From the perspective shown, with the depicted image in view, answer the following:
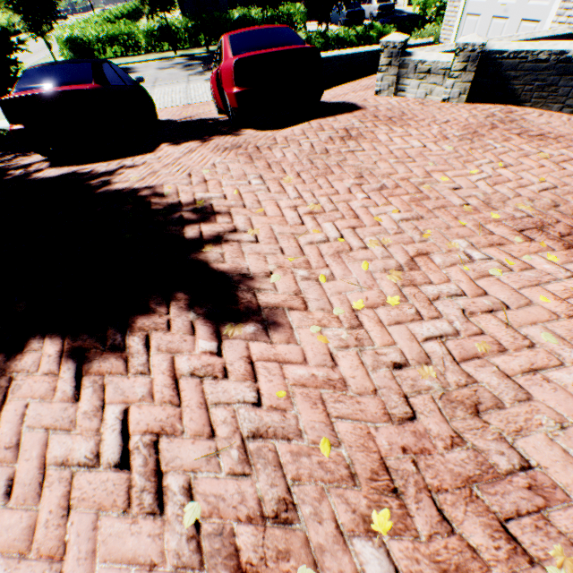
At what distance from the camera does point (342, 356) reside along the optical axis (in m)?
2.02

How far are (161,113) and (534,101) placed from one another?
11.5m

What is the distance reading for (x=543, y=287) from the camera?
7.62 ft

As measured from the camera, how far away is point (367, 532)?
54.5 inches

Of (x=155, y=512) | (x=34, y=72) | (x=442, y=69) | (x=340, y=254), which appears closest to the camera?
(x=155, y=512)

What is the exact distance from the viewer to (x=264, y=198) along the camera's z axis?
140 inches

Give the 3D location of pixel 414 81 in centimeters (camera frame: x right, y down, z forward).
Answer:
(247, -396, 552)

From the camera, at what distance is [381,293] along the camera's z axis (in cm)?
238

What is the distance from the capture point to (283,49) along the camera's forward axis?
16.5ft

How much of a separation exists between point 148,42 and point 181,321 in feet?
95.6

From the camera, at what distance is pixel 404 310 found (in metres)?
2.25

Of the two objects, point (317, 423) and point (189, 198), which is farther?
point (189, 198)

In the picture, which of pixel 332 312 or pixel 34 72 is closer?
pixel 332 312

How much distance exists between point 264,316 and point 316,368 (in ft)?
1.98

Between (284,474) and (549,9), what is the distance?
11.4 meters

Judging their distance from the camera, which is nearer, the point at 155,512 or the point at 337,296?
the point at 155,512

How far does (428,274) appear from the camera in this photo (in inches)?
97.7

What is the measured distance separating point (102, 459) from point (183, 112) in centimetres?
1182

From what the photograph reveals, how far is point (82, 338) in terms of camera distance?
230 centimetres

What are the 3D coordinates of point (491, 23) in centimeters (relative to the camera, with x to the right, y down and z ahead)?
(601, -768, 838)

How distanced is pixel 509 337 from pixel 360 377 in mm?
1124

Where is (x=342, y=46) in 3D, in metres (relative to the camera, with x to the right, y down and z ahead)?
(2.36, -10.12, 12.06)

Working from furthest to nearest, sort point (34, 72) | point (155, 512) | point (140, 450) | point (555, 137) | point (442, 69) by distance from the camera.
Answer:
point (34, 72) > point (442, 69) > point (555, 137) > point (140, 450) > point (155, 512)
